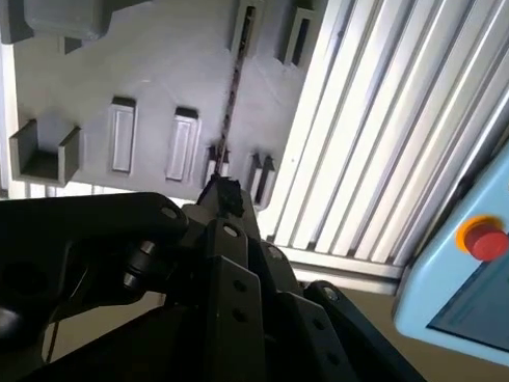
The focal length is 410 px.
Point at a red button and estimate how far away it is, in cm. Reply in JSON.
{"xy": [486, 242], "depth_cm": 31.6}
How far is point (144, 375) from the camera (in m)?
0.070
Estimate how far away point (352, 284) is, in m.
0.401
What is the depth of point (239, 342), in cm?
7.5
